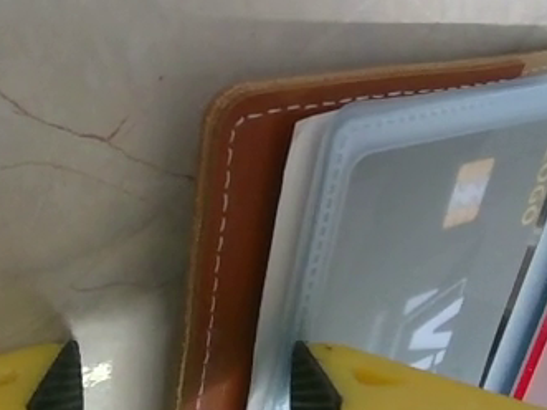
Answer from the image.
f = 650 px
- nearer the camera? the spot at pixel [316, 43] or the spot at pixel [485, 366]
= spot at pixel [316, 43]
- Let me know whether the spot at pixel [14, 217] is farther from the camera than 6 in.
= No
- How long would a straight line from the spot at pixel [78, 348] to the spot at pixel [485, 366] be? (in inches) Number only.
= 3.2
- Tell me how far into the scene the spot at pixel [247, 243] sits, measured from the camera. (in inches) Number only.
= 3.5
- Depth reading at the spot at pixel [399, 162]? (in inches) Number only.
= 3.6
